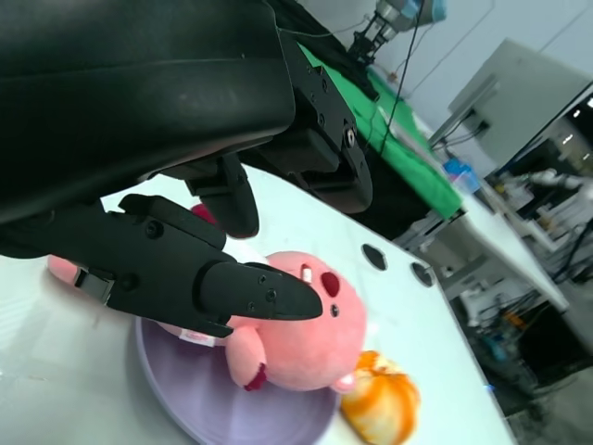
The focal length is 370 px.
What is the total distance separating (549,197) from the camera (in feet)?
7.910

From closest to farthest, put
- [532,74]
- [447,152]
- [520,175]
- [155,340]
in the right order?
[155,340], [532,74], [447,152], [520,175]

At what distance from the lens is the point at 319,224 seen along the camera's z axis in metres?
0.592

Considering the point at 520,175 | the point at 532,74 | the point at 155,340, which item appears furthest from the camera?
the point at 520,175

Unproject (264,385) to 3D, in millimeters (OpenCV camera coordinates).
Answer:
(-31, 136, 306)

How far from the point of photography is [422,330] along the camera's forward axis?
22.76 inches

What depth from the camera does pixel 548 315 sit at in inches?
92.80

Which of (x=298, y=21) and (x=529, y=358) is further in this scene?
(x=529, y=358)

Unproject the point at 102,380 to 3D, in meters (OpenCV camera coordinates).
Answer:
(-0.132, 0.105, 0.241)

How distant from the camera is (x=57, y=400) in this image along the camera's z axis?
0.219 meters

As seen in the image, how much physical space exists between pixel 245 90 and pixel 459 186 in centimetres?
137.1

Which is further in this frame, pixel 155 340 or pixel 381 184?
pixel 381 184

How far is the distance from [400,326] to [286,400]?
28.4 centimetres

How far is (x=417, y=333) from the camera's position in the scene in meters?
0.560

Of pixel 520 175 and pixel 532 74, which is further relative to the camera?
pixel 520 175

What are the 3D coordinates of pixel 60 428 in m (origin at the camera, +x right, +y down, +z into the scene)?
(-0.140, 0.120, 0.211)

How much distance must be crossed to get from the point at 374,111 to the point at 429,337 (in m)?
0.653

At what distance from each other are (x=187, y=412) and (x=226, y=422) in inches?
1.26

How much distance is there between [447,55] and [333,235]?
176.5 cm

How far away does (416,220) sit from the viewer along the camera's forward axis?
1015 millimetres

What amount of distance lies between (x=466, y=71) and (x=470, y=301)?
1462 millimetres

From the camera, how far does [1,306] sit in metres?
0.233

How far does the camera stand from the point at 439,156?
1.500 meters
